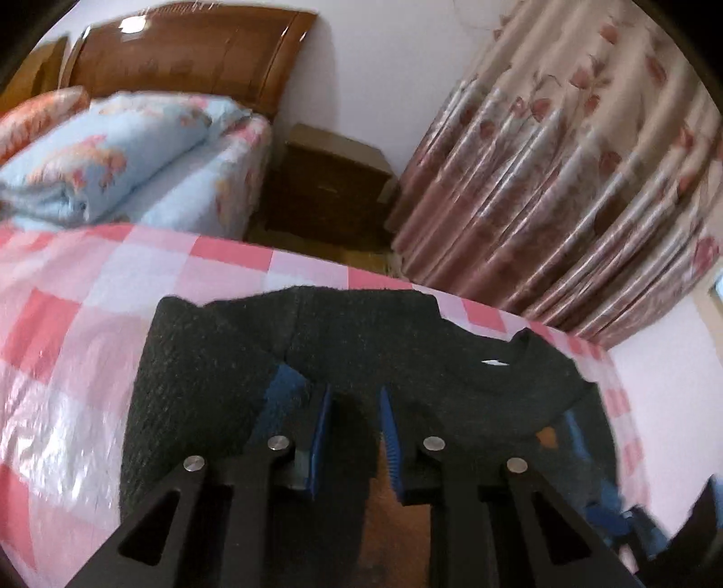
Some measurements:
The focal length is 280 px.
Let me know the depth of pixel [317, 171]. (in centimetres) Roughly 98.2 centimetres.
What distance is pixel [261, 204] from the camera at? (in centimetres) Roughly 109.3 centimetres.
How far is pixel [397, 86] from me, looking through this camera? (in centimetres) Roughly 93.3 centimetres.
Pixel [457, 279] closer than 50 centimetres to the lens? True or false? False.
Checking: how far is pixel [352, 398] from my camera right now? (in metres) Roughly 0.121 metres.
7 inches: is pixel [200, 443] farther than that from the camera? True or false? False.
